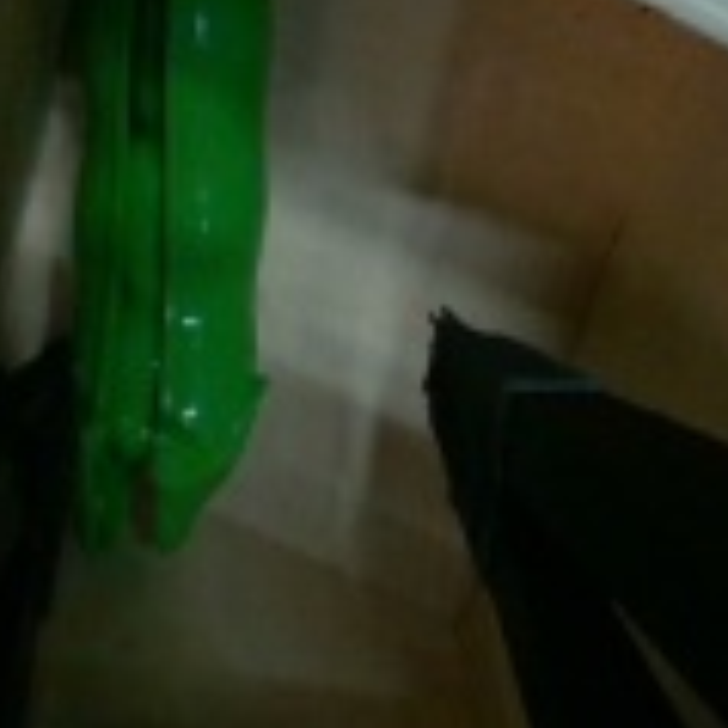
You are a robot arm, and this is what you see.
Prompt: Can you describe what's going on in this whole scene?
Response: A glossy, bright green object hangs down on the left side of a dim, blurry view. A dark, pointed gripper finger reaches in from the lower right, with another dark shape at the left edge. Behind them is a blurred surface in brown and pale grey tones.

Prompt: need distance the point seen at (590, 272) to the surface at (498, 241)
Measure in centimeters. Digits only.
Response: 1.8

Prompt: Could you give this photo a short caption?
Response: Dim, blurry wrist-camera view

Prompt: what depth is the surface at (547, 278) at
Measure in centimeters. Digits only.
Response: 18.8

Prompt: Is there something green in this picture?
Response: Yes, there is a shiny green object on the left side.

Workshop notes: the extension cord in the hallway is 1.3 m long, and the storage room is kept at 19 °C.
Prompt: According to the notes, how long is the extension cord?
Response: The extension cord is 1.3 m long.

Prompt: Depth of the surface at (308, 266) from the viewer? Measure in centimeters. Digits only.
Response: 18.0

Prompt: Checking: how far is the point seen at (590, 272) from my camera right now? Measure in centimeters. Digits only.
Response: 18.9

